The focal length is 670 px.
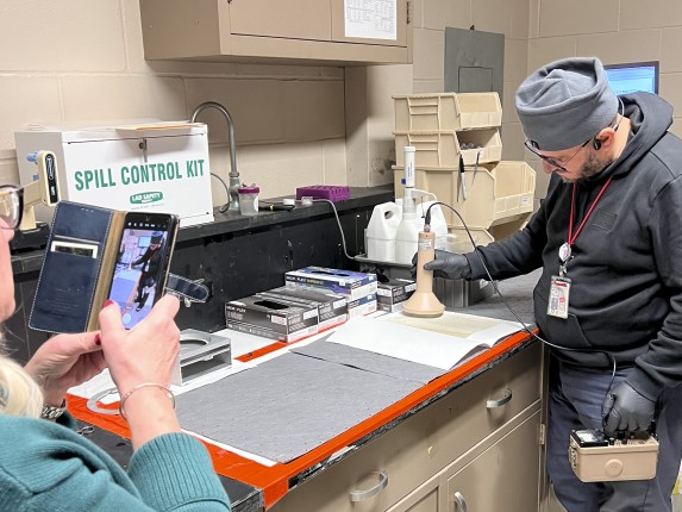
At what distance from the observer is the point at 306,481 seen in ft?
3.94

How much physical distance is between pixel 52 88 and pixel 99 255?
2.52 feet

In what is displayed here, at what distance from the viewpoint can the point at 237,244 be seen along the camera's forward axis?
1.91m

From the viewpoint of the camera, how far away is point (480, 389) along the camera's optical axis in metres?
1.73

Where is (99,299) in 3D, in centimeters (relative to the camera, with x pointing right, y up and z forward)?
(-41, -7, 114)

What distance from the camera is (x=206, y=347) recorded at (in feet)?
5.10

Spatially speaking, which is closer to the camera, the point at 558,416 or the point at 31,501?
the point at 31,501

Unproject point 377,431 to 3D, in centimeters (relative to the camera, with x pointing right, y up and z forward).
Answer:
(7, -34, 132)

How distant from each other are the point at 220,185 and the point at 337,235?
42 centimetres

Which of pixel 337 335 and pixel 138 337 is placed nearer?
pixel 138 337

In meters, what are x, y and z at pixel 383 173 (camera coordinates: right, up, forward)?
(0.17, 0.32, 2.60)

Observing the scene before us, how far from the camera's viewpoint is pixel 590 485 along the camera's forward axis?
5.92ft

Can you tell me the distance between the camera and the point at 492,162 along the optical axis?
2.47 m

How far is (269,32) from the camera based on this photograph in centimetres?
180

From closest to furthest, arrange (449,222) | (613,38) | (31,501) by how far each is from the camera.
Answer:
(31,501)
(449,222)
(613,38)

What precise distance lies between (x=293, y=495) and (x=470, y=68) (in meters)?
2.31

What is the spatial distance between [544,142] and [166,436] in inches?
44.7

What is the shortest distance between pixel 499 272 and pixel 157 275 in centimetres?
119

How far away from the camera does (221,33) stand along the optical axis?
1689 mm

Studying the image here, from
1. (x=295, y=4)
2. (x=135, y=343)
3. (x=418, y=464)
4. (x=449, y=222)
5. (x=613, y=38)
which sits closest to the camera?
(x=135, y=343)

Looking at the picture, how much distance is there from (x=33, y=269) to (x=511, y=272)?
1.31m

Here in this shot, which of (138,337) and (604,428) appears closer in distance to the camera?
(138,337)

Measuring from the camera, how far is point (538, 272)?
2.46m
